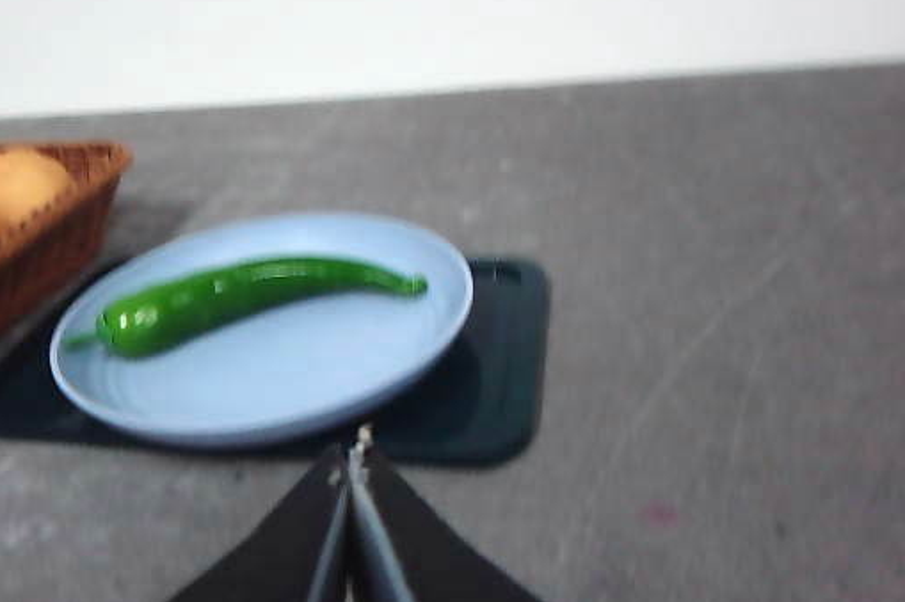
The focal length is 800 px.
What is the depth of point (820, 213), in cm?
44.4
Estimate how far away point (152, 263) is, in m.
0.438
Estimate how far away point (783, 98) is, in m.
0.600
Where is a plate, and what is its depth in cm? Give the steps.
Location: (297, 368)
Edge pixels: (54, 373), (472, 289)
Size in the image = √((472 - 54)² + (373 - 289)²) = 426 px
True size ≈ 19.1 cm
Depth = focal length · true size / size in the image = 800 · 19.1 / 426 = 35.9 cm
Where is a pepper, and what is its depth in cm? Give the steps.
Location: (164, 315)
Edge pixels: (71, 335), (380, 267)
Size in the image = √((380 - 71)² + (335 - 267)²) = 316 px
True size ≈ 15.7 cm
Depth = focal length · true size / size in the image = 800 · 15.7 / 316 = 39.7 cm
